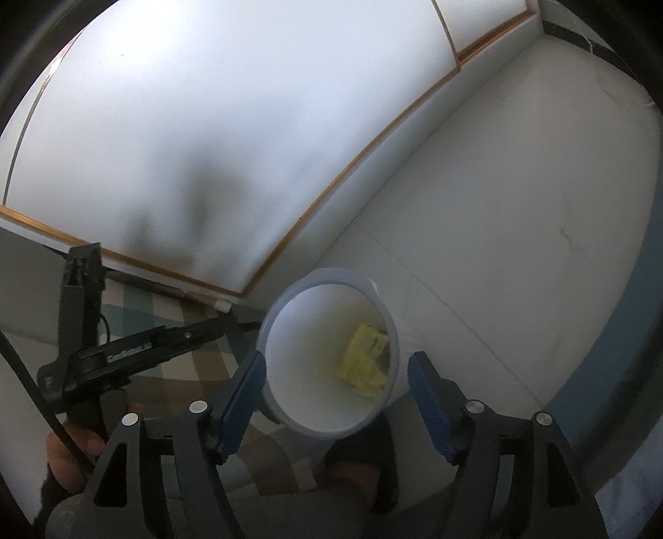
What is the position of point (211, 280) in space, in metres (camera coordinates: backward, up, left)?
(-0.458, 0.012, 0.248)

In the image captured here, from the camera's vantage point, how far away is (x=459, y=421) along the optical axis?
0.066 metres

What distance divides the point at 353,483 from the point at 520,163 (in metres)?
0.684

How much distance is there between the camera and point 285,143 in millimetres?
360

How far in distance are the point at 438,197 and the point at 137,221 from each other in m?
0.556

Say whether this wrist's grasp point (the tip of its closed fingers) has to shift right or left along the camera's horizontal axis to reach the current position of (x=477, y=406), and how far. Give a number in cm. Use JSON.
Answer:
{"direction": "right", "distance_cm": 4.4}

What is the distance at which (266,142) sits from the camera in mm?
341

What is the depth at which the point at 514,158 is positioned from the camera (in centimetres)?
40.1

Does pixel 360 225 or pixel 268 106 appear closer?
pixel 268 106

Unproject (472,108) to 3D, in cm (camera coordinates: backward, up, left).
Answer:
(-47.6, 46.5, -34.8)

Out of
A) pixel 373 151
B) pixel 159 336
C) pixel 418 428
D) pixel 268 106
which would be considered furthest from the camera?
pixel 373 151

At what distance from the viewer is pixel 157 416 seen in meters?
0.230

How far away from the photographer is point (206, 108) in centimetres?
25.0

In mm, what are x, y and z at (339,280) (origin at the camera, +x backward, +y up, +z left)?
(-302, 7, -2)

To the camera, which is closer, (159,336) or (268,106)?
(159,336)

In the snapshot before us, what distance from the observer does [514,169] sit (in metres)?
0.398

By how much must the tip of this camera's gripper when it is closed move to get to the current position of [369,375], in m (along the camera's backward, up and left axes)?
(-0.282, -0.112, -0.051)

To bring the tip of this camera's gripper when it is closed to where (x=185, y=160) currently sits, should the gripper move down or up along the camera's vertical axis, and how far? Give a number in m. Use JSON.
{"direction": "up", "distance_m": 0.216}

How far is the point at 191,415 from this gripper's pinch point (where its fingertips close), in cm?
8.1

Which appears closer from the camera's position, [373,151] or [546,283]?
[546,283]

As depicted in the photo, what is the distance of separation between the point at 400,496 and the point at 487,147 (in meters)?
0.745

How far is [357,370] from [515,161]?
1.757ft

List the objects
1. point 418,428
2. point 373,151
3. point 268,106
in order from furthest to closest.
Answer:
point 373,151 > point 418,428 > point 268,106

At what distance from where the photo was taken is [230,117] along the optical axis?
279mm

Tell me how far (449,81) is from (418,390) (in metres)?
0.654

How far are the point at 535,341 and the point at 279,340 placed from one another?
0.411 m

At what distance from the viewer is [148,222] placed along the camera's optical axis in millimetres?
305
